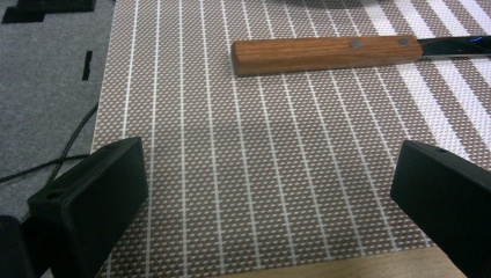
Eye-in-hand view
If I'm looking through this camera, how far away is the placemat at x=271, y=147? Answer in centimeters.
The placemat at x=271, y=147 sits about 11.0 centimeters away.
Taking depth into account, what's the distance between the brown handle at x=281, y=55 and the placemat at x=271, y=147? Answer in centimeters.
4.5 centimeters
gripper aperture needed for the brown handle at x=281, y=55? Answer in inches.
It's about 0.6 inches across.
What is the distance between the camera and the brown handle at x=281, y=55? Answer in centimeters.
The depth is 11.9 centimeters.
